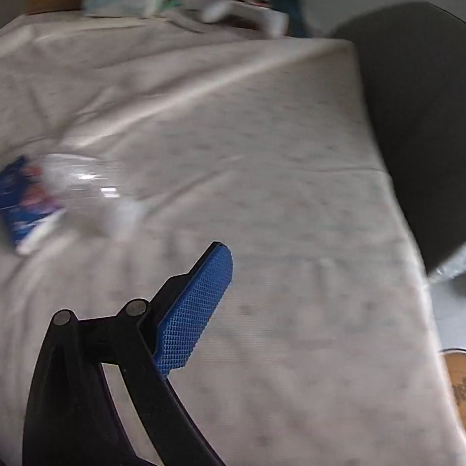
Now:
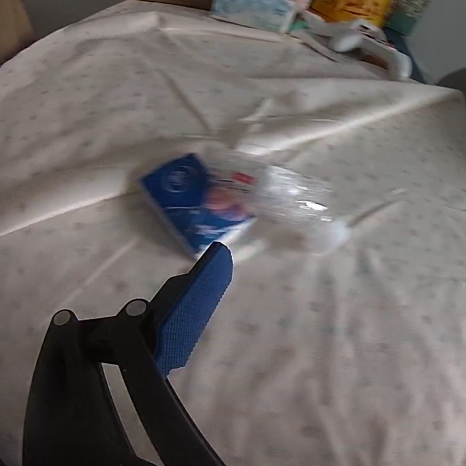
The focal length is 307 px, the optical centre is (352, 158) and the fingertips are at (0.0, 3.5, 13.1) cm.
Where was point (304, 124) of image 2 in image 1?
[135, 104]
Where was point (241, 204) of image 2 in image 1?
[50, 197]
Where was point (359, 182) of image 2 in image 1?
[186, 156]
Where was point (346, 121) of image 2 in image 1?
[184, 92]
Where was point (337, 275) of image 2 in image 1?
[139, 262]
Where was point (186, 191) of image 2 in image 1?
[13, 192]
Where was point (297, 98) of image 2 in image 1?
[136, 78]
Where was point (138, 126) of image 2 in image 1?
out of view
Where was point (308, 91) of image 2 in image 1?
[149, 68]
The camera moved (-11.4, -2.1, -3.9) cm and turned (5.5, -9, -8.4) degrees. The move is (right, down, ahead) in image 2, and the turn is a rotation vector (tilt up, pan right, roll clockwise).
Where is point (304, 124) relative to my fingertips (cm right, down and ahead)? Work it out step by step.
In image 1: (135, 104)
Lens distortion: too large to triangulate
Estimated depth ≈ 31.7 cm
Right of the camera = (x - centre x) · depth / focal length = (304 - 352) · 31.7 / 307 = -5.0 cm
Down from the camera = (y - centre y) · depth / focal length = (124 - 158) · 31.7 / 307 = -3.5 cm
From the fingertips = (right, down, depth) - fingertips = (-5.0, -3.5, 31.7) - (0.0, 3.5, 13.1) = (-5.0, -7.0, 18.6) cm
Would closing now pinch that exact spot? no
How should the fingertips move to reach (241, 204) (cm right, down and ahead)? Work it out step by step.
In image 1: (50, 197)
Lens distortion: too large to triangulate
Estimated depth ≈ 20.5 cm
Right of the camera ≈ -7.8 cm
Down from the camera ≈ 3.2 cm
From the fingertips = (right, down, depth) - fingertips = (-7.8, 3.2, 20.5) - (0.0, 3.5, 13.1) = (-7.8, -0.3, 7.4) cm
Would closing now pinch that exact spot? no
